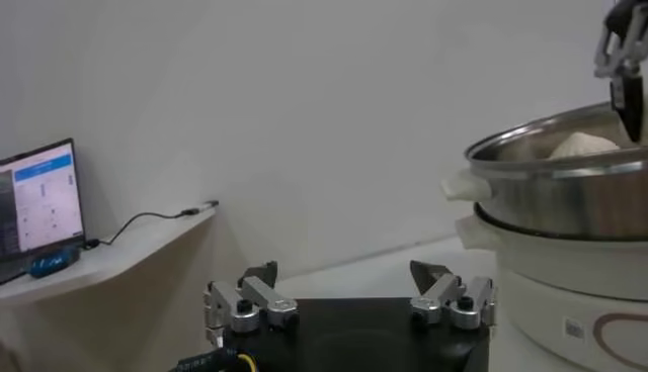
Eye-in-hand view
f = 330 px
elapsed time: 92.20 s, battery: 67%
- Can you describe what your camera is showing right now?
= My open gripper is at the bottom of the view, with a metal-and-white steamer on the right holding something pale, part of another robotic gripper above it, and a laptop on a white shelf to the left.
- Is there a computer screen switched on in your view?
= Yes, on the left.
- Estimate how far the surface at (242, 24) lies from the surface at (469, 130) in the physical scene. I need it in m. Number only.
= 0.513
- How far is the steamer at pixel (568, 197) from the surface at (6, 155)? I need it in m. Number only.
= 1.121
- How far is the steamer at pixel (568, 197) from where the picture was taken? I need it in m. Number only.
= 0.268
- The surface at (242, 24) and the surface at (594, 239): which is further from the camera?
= surface at (242, 24)
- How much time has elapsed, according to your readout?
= 92.20 s
